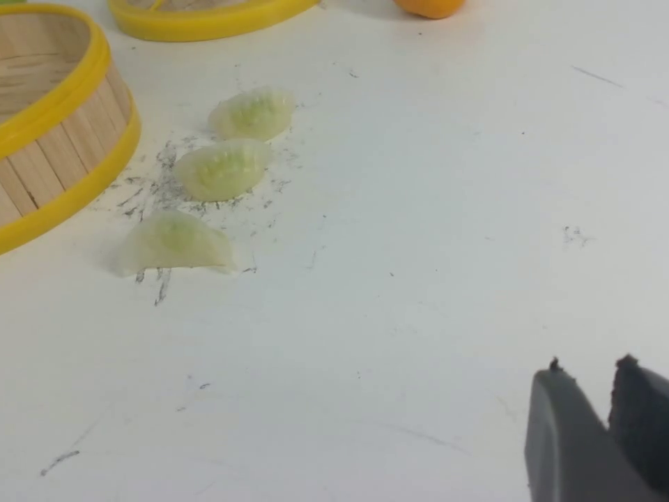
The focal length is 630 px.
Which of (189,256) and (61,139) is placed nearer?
(189,256)

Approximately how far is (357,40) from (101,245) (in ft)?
0.873

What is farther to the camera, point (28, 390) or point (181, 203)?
point (181, 203)

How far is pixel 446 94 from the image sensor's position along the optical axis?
1.410ft

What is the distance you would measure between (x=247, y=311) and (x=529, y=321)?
133 mm

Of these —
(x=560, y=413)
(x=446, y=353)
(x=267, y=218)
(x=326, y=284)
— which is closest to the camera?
(x=560, y=413)

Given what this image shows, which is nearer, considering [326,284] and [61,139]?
[326,284]

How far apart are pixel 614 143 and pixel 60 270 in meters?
0.322

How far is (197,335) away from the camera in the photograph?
11.98 inches

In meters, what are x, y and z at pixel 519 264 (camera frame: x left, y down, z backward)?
(-0.090, 0.007, -0.306)

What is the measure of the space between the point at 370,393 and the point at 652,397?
0.177 metres

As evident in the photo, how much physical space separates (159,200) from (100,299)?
3.23 inches

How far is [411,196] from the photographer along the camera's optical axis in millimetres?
356

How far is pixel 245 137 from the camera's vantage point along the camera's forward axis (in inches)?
16.38

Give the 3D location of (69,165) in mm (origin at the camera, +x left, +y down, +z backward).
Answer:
(158, -51, -382)

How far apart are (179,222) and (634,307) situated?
0.223m

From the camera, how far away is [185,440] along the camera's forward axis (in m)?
0.264

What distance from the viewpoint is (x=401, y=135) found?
0.402m

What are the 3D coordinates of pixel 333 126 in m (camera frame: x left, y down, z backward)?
(0.001, -0.083, -0.421)

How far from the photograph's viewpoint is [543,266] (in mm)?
302

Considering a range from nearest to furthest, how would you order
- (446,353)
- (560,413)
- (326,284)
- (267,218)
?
(560,413), (446,353), (326,284), (267,218)

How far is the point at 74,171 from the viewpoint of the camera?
38.6 centimetres

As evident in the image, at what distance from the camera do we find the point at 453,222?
13.14 inches
